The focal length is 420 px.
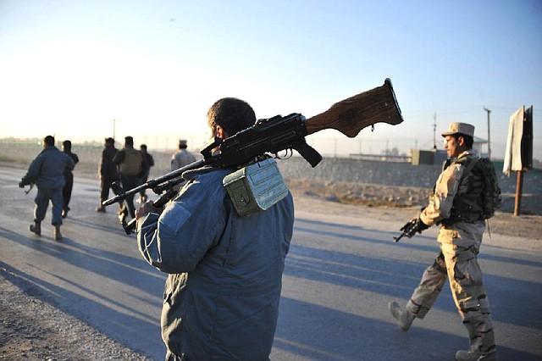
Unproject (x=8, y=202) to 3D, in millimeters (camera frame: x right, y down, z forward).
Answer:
(-6959, 594, 11125)

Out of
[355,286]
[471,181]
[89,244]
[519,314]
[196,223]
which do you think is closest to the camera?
[196,223]

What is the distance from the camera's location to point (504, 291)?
199 inches

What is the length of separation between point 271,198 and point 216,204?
238mm

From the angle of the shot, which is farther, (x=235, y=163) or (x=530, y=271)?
(x=530, y=271)

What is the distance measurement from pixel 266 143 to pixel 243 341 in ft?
2.94

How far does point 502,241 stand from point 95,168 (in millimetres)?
32566

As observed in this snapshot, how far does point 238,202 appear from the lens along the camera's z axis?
173cm

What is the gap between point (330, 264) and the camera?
6074 millimetres

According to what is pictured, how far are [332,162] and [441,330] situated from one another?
1229 inches

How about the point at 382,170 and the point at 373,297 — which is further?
the point at 382,170

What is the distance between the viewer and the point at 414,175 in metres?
29.5

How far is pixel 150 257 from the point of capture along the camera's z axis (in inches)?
69.7

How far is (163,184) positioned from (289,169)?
33.4m

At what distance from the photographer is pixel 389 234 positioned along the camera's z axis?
8398 mm

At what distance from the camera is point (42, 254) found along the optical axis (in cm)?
613

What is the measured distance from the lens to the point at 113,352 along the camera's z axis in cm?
333

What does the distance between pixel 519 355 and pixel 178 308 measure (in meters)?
3.13

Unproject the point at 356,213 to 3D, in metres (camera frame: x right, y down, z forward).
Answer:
(2.41, 0.91, 11.79)

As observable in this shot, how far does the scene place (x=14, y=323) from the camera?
375 cm

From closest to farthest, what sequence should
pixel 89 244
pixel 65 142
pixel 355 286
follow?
pixel 355 286 → pixel 89 244 → pixel 65 142

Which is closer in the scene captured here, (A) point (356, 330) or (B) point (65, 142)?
(A) point (356, 330)

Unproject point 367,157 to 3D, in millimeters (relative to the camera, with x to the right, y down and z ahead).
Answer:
(13383, -3243, 58531)
